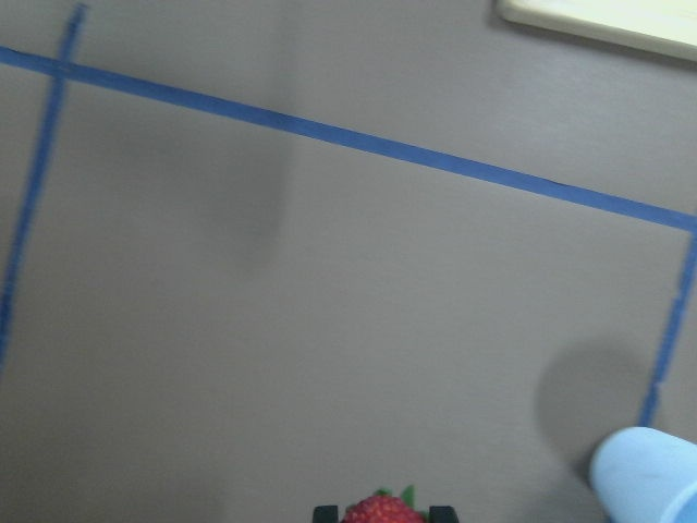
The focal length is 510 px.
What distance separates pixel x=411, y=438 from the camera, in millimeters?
314

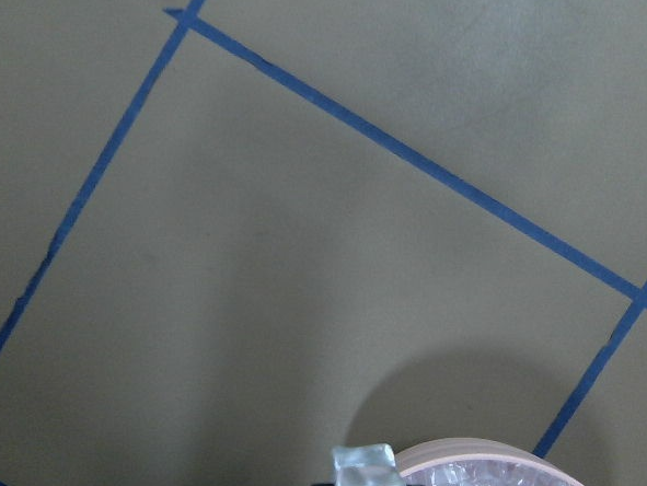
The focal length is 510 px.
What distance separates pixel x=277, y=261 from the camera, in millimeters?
390

